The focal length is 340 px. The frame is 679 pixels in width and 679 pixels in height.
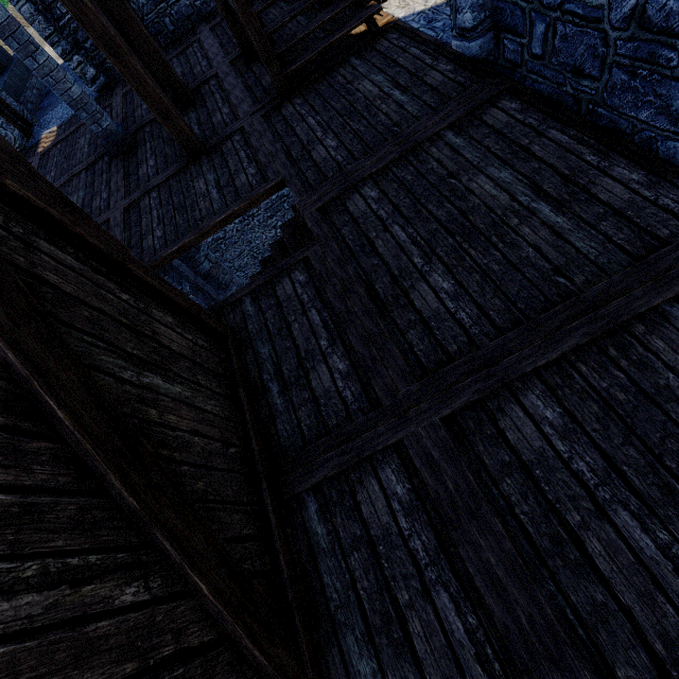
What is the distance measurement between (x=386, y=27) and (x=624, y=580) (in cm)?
757

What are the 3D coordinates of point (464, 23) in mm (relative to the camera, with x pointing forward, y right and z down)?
(3877, 1424, -3604)

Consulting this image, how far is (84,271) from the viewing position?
2189mm

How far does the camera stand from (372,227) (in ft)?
12.5

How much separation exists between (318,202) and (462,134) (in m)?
1.83

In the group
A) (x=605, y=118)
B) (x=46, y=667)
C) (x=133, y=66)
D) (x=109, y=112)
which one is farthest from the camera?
(x=109, y=112)

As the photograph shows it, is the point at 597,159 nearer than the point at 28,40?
Yes

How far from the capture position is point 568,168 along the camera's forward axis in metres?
3.21

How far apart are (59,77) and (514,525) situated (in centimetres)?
971

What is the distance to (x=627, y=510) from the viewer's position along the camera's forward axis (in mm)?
2012

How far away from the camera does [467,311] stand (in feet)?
9.68

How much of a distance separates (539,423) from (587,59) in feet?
10.7

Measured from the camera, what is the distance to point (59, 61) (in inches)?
617

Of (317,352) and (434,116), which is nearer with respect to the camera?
(317,352)

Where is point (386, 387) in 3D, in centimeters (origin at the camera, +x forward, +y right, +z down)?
(288, 40, 41)

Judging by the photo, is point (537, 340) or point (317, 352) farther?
point (317, 352)

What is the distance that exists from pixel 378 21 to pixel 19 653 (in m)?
8.17

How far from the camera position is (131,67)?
16.0ft

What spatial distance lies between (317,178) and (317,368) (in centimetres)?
277

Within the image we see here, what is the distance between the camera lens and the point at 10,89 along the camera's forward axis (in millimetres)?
11961

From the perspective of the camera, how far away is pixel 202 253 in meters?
6.12

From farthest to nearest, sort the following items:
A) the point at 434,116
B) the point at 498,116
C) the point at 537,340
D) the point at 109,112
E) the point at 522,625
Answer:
the point at 109,112
the point at 434,116
the point at 498,116
the point at 537,340
the point at 522,625

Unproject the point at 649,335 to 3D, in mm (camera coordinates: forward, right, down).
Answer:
(2357, 2155, -26)
